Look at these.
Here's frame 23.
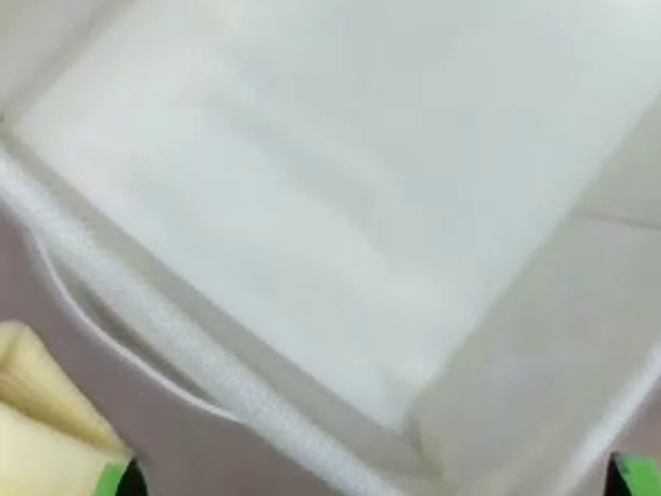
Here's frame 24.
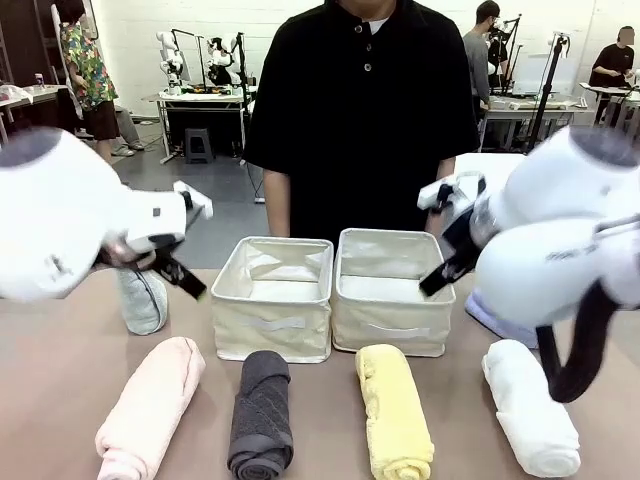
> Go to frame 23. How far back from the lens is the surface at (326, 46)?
320 millimetres
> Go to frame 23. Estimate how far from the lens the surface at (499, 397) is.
256 millimetres
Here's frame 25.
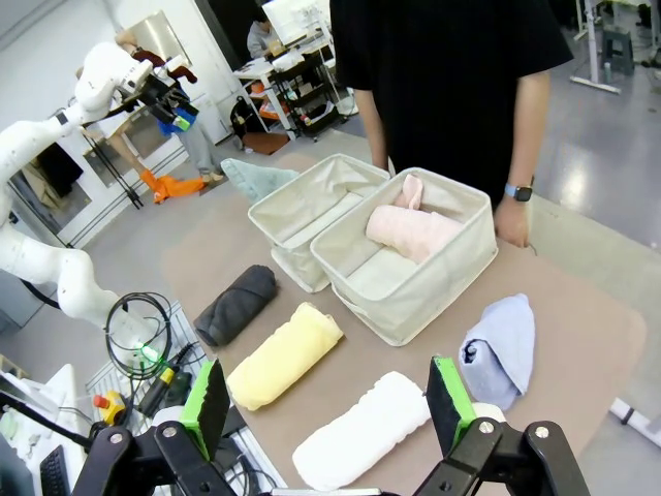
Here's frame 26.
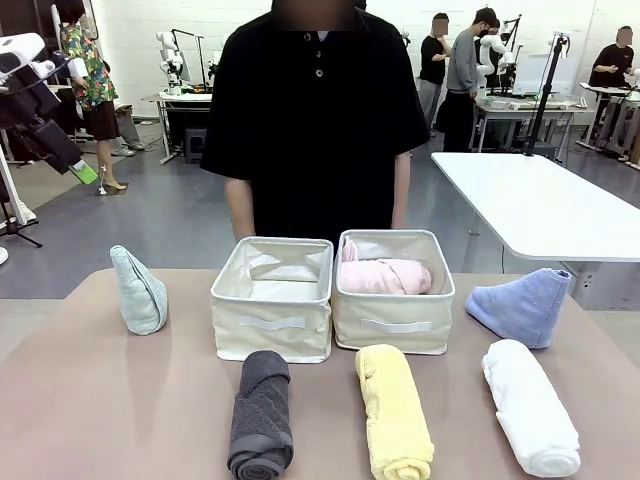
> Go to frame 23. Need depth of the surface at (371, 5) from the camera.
325 millimetres
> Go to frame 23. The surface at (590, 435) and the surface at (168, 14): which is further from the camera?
The surface at (168, 14)
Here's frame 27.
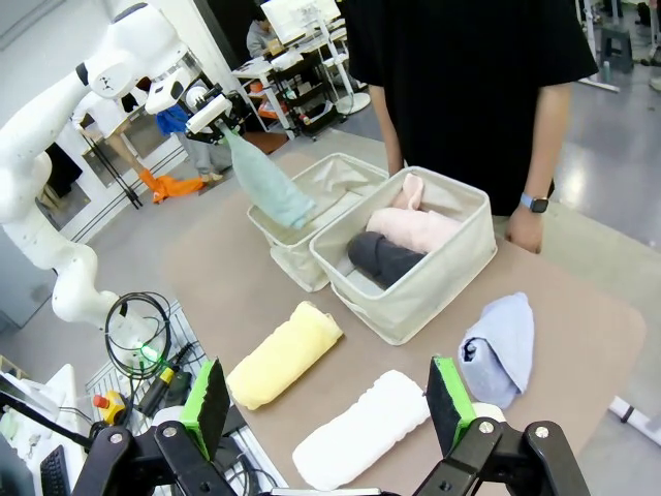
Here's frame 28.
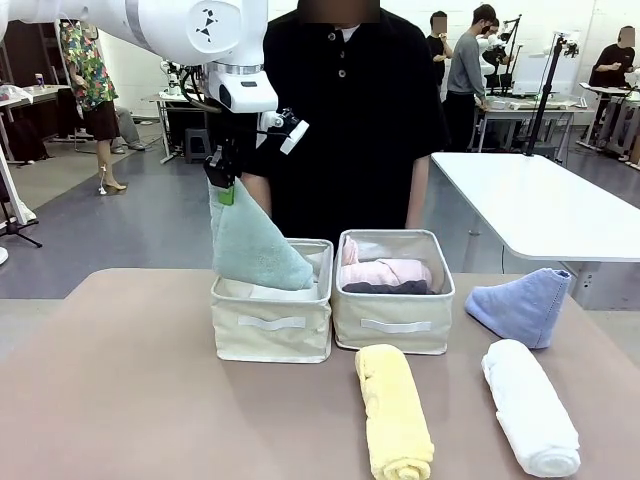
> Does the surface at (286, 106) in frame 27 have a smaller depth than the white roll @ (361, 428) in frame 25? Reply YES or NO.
NO
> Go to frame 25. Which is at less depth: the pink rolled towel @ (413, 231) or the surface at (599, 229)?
The pink rolled towel @ (413, 231)
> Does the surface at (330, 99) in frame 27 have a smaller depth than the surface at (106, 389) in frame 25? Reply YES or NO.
NO
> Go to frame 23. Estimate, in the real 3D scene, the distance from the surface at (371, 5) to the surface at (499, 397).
166 millimetres
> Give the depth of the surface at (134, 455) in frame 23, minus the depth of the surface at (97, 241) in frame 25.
-3516 millimetres
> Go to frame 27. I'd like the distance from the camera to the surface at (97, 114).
3055 millimetres
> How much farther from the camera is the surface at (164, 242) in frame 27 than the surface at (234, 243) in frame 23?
2774 millimetres
